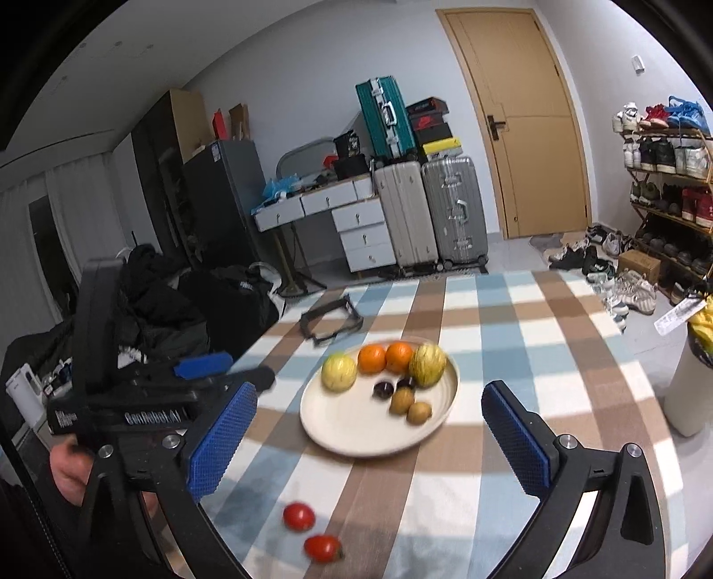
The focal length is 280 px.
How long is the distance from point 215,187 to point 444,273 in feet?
6.142

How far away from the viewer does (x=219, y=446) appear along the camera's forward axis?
73mm

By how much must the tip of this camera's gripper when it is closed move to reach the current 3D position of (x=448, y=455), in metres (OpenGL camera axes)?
(0.077, -0.109, -0.105)

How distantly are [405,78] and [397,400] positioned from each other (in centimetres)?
231.8

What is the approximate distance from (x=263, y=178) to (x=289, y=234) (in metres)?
0.597

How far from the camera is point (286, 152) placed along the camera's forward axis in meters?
2.049

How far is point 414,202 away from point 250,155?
1511 millimetres

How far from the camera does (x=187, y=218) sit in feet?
7.032

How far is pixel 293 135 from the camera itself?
196.2 centimetres

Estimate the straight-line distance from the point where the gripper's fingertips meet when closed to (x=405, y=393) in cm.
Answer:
17.8

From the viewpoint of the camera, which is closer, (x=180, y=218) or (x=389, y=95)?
(x=389, y=95)

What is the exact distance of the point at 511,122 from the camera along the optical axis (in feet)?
5.141

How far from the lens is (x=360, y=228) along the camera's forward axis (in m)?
1.803

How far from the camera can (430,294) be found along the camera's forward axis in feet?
1.827

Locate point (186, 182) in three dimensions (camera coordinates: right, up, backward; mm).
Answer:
(-1581, 1093, -1795)

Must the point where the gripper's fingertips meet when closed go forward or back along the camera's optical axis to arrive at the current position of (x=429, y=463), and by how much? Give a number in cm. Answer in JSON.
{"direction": "forward", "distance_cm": 10.4}

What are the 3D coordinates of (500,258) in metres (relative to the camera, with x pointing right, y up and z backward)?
(0.918, 0.348, -1.749)

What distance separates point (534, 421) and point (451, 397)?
220 mm

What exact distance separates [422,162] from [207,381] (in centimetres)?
181.7

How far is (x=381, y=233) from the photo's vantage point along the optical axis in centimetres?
178.9

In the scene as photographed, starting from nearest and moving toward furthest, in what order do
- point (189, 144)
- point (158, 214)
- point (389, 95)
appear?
point (389, 95) → point (189, 144) → point (158, 214)

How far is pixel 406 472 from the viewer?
0.755ft

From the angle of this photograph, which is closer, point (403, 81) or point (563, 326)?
point (563, 326)

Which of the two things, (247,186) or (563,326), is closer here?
(563,326)

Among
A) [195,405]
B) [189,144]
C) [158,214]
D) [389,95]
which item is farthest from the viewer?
[158,214]

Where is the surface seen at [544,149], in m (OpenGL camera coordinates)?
(1.420, 1.286, -1.601)

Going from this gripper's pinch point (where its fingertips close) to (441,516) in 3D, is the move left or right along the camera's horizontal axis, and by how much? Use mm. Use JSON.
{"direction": "right", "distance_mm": 60}
